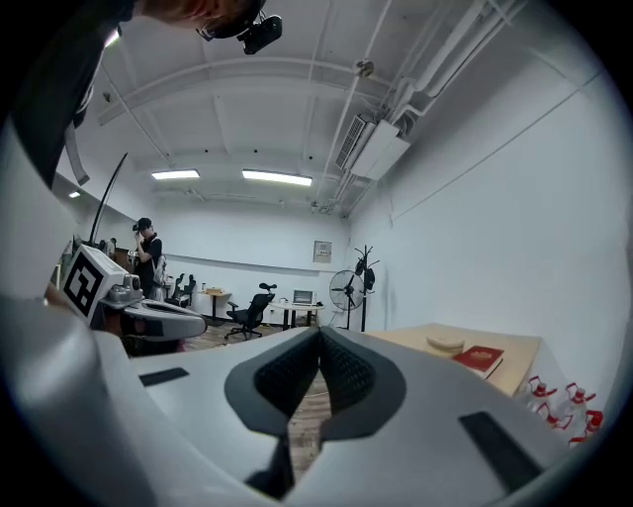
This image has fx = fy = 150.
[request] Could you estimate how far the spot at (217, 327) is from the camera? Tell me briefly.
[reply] Roughly 8.3ft from the viewpoint.
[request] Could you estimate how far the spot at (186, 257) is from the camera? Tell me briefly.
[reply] Roughly 9.8ft from the viewpoint.
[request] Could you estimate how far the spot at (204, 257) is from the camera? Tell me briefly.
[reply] Roughly 10.0ft from the viewpoint.
